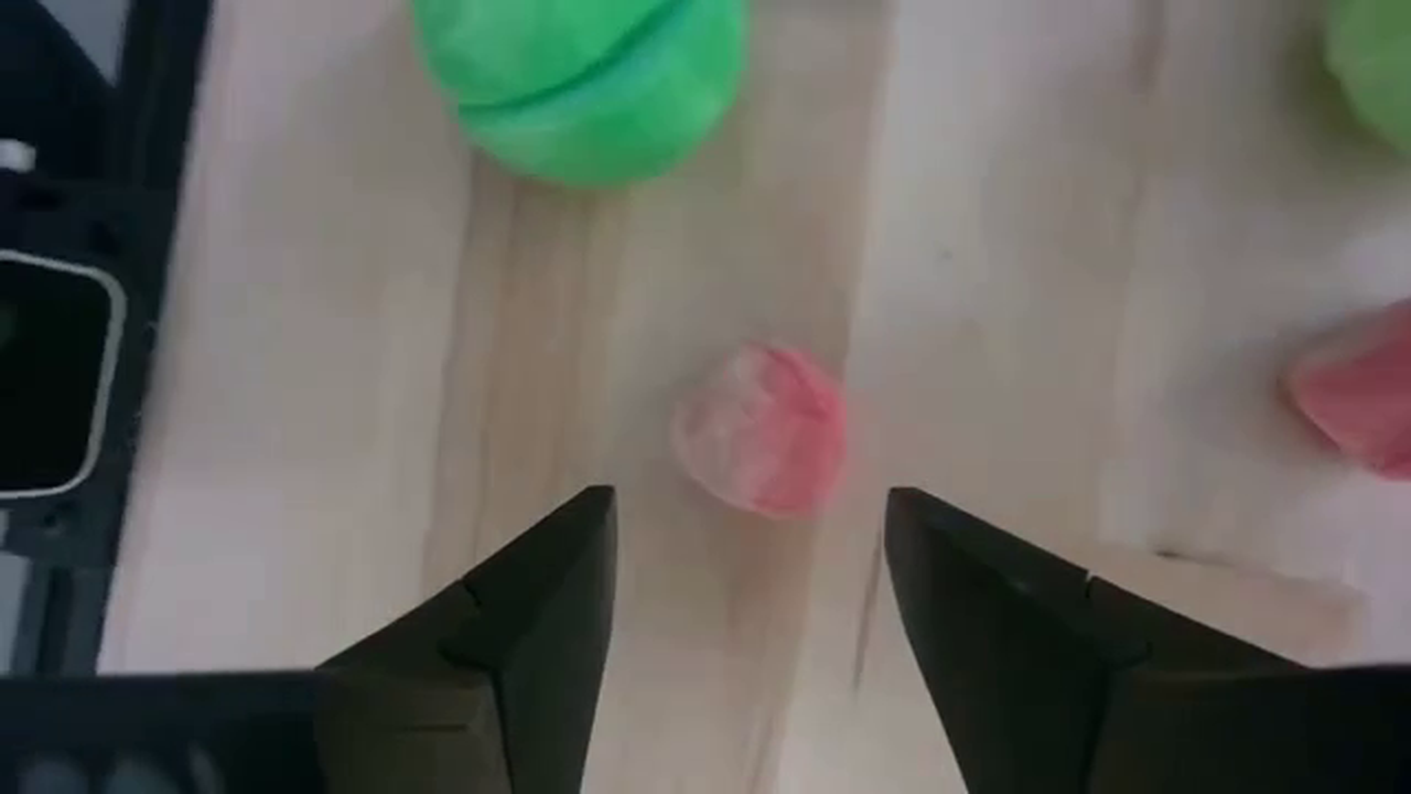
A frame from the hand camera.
More than 12 millimeters wide: is that true of the pink fruit at [757, 426]? True or false? true
